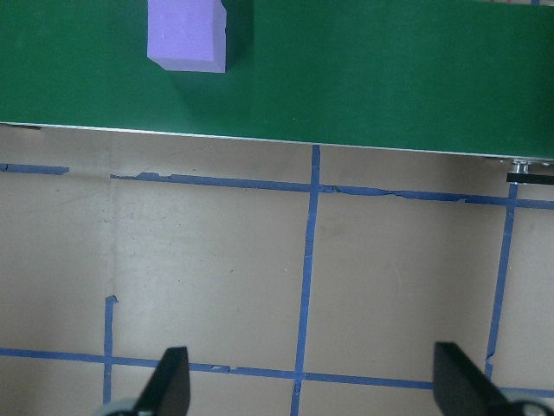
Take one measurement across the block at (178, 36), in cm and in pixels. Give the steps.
Physical size ≈ 7.3 cm
Endpoints: (147, 36), (225, 36)
Size in the image = 225 − 147 = 78 px
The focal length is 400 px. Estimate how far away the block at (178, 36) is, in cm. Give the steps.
Depth = focal length × physical size / size in the image = 400 × 7.3 / 78 = 37.4 cm
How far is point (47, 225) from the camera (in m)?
0.51
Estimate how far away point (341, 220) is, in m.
0.50
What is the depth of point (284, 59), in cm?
40.4
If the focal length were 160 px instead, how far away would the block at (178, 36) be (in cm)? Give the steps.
Depth = focal length × physical size / size in the image = 160 × 7.3 / 78 = 15.0 cm
